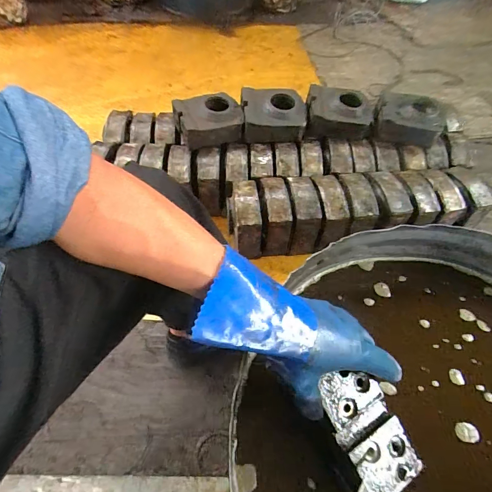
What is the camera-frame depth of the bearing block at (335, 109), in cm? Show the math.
Edges: (307, 115), (373, 114)
Real size across the line of sight ≈ 20.3 cm
Size in the image = √((373 - 307)² + (115 - 114)²) = 66 px
Focal length ≈ 340 px
Depth = focal length × real size / size in the image = 340 × 20.3 / 66 = 104.6 cm
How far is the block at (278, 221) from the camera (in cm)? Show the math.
Edges: (274, 177), (278, 255)
Real size across the line of sight ≈ 21.7 cm
Size in the image = √((278 - 274)² + (255 - 177)²) = 78 px
Depth = focal length × real size / size in the image = 340 × 21.7 / 78 = 94.6 cm
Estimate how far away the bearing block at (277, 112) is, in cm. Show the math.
Edges: (244, 115), (306, 115)
Real size across the line of sight ≈ 18.9 cm
Size in the image = 306 - 244 = 62 px
Depth = focal length × real size / size in the image = 340 × 18.9 / 62 = 103.6 cm
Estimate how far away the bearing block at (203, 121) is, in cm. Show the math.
Edges: (175, 126), (243, 114)
Real size across the line of sight ≈ 20.5 cm
Size in the image = √((243 - 175)² + (126 - 114)²) = 69 px
Depth = focal length × real size / size in the image = 340 × 20.5 / 69 = 101.0 cm
